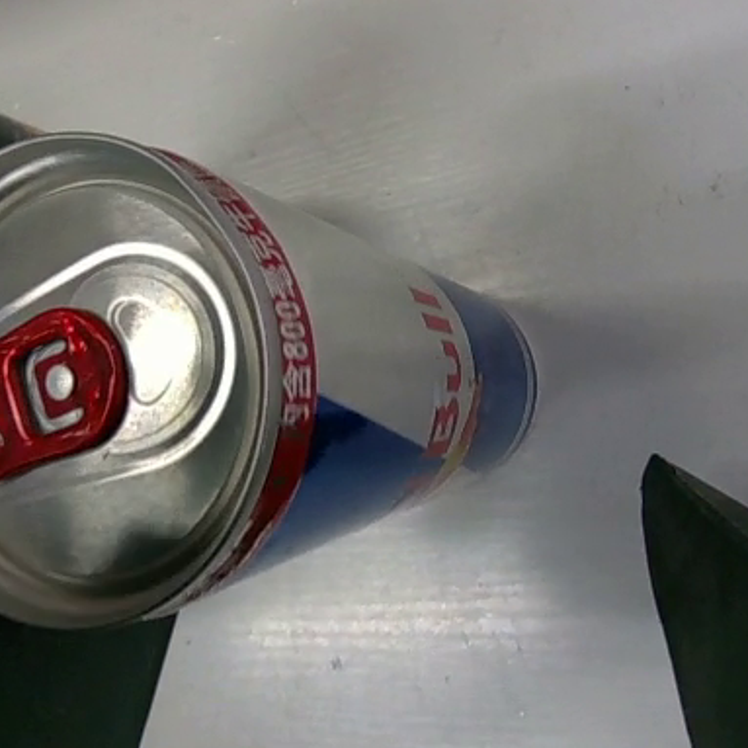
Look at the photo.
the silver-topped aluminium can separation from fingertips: 7.7 centimeters
